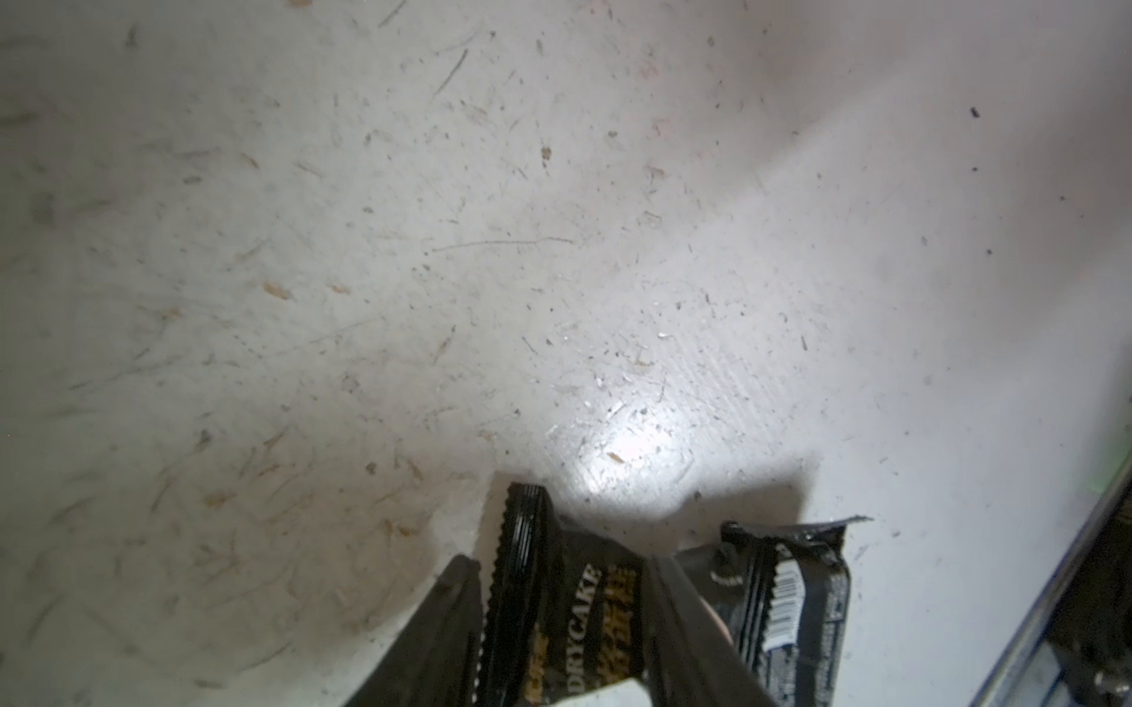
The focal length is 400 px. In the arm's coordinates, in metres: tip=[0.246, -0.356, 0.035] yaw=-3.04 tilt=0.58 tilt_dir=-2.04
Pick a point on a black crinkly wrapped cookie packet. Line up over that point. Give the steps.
Black crinkly wrapped cookie packet: at (569, 612)
Where the gripper would land: (556, 561)
Error right in the image: about 0.003 m
Error up in the image: about -0.010 m
Image right, in the arm's axes = (cos(yaw), sin(yaw)) = (cos(-3.04), sin(-3.04)) = (-0.995, -0.101)
Image up, in the arm's axes = (-sin(yaw), cos(yaw)) = (0.101, -0.995)
Move = error right * image right + error up * image up = 0.003 * (-0.995, -0.101) + (-0.010) * (0.101, -0.995) = (-0.004, 0.010) m
Target = tip + move = (0.246, -0.356) + (-0.004, 0.010) = (0.242, -0.346) m
Distance to move = sqrt((-0.004)^2 + 0.010^2) = 0.011 m
Already lined up (within 0.02 m)? 0.011 < 0.02, so yes
